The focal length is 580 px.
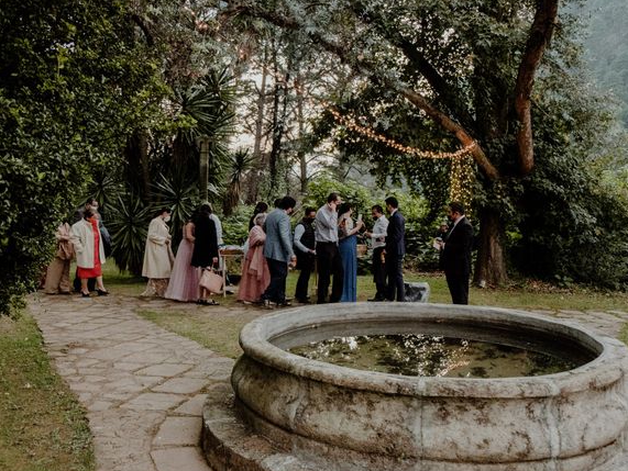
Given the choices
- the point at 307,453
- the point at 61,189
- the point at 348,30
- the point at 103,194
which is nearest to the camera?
the point at 307,453

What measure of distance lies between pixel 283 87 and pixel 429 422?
14.4 metres

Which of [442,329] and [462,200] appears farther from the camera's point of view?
[462,200]

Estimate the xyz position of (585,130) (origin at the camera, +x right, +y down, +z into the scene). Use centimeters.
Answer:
(585, -228, 1244)

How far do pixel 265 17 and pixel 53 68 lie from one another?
7142 mm

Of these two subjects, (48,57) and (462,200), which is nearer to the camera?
(48,57)

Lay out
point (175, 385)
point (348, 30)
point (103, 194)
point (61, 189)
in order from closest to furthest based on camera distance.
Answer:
point (61, 189), point (175, 385), point (348, 30), point (103, 194)

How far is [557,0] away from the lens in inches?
344

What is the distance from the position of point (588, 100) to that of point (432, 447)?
1117cm

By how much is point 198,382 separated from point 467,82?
884 centimetres

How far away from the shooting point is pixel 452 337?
17.9 feet

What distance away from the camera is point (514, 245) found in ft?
42.6

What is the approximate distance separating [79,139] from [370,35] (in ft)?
24.1

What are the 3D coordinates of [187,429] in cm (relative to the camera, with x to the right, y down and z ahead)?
(-91, 140, 415)

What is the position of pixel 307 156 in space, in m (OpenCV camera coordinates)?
(-0.31, -3.76, 27.43)

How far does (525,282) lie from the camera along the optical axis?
12122mm

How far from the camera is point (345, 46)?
34.7ft

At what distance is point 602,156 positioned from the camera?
1323 centimetres

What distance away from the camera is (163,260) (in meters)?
10.1

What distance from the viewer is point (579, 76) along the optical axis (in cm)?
1218

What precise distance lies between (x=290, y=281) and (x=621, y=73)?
38.1 m

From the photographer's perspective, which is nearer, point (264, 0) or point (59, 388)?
point (59, 388)

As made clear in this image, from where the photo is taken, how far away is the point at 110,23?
489cm
